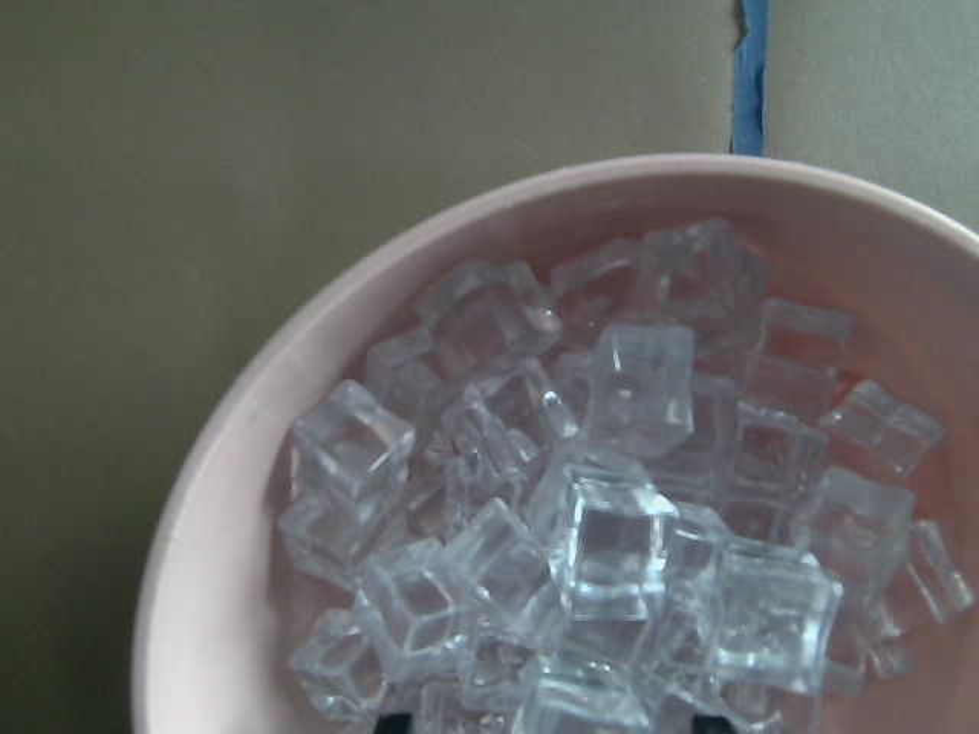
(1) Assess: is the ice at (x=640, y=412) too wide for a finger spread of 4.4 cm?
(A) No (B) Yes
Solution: A
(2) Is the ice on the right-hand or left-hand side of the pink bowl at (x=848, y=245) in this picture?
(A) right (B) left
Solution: B
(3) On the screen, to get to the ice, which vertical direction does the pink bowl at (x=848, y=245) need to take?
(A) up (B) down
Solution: B
